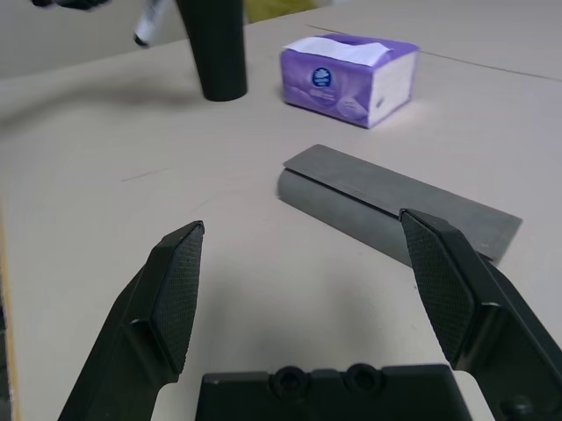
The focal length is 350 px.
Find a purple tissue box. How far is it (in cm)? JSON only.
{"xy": [348, 78], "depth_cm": 34.1}
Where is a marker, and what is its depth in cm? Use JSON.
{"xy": [147, 26], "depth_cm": 30.5}
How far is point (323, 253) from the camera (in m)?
0.235
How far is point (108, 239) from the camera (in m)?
0.261
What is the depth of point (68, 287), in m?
0.227
